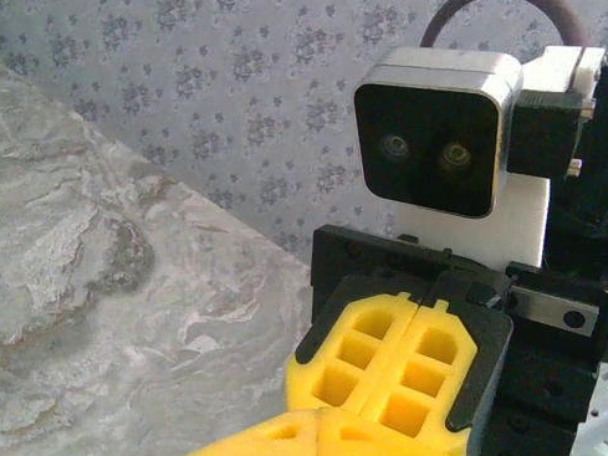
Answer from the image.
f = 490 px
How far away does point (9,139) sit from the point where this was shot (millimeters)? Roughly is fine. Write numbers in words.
Five hundred twenty-eight millimetres.
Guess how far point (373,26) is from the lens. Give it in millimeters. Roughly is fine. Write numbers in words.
Five hundred seventy-two millimetres.
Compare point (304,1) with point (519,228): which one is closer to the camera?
Point (519,228).
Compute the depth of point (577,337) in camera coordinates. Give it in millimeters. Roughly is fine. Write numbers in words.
One hundred fifty millimetres.
